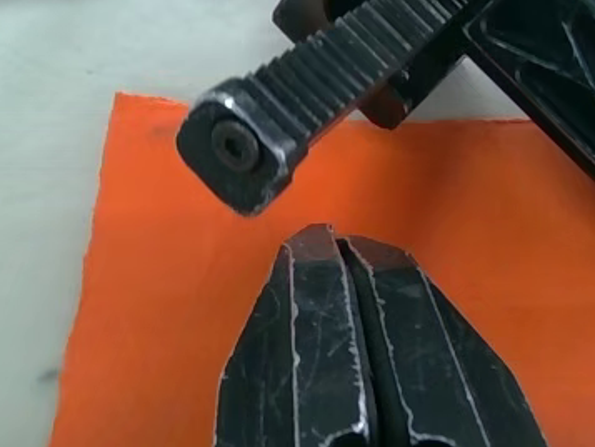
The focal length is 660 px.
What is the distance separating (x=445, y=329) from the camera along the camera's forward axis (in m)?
0.07

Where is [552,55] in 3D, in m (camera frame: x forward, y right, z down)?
(0.093, 0.037, -0.025)

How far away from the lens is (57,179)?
0.12 m

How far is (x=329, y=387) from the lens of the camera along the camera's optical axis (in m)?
0.06

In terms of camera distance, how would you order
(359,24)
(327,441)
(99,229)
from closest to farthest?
1. (327,441)
2. (359,24)
3. (99,229)

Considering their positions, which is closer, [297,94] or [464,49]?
[297,94]

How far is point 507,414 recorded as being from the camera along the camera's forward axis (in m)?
0.06

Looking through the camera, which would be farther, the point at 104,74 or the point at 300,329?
the point at 104,74

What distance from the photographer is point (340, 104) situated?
2.91 inches

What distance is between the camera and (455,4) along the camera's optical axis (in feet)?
0.29

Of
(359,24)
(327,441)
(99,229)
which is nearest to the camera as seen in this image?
(327,441)

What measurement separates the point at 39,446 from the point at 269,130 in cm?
6.5

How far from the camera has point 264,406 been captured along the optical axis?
6.4 centimetres

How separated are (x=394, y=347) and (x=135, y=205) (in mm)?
69

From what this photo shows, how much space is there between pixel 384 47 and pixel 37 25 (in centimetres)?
9.8

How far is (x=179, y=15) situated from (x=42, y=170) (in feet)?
0.16

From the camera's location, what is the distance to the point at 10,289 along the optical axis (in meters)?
0.11

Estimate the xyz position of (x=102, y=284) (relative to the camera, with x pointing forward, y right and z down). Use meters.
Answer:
(0.114, -0.034, 0.010)

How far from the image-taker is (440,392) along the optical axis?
0.06m

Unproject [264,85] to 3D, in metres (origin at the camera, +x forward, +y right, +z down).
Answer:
(0.070, -0.004, -0.015)

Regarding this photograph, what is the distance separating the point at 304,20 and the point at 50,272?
0.06 m

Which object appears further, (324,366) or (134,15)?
(134,15)
